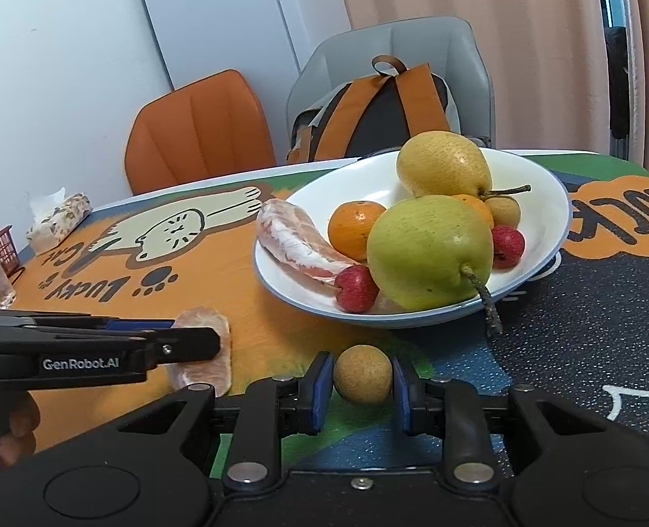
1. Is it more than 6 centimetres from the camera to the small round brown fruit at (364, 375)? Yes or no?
Yes.
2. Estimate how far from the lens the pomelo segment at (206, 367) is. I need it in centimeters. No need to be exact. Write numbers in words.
Eighteen centimetres.
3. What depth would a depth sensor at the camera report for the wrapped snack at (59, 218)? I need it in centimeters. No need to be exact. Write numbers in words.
Sixty-one centimetres.
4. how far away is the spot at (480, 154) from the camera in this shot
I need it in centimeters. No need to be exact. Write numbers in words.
Twenty-four centimetres.
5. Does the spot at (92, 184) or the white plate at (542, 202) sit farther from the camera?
The spot at (92, 184).
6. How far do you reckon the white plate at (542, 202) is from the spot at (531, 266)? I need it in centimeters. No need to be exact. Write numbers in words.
Seven centimetres.
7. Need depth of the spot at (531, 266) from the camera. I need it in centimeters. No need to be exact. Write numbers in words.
Sixteen centimetres.
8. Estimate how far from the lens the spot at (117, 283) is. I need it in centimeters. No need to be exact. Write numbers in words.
Thirty-eight centimetres.
